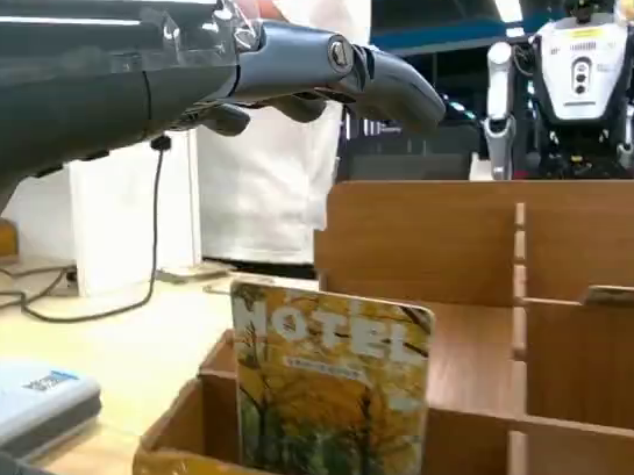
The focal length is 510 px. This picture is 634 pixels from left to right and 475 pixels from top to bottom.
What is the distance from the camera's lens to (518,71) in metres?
2.097

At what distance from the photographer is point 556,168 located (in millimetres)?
2068

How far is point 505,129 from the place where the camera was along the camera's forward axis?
209.5cm

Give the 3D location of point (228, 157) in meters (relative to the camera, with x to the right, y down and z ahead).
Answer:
(-0.131, -0.119, 0.742)

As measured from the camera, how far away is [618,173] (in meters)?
2.005

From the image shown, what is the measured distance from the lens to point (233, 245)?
75.7cm

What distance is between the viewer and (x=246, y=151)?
0.734m

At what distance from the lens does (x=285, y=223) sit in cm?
74.2

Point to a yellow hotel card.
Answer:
(330,388)

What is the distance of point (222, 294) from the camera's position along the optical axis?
58.2 cm
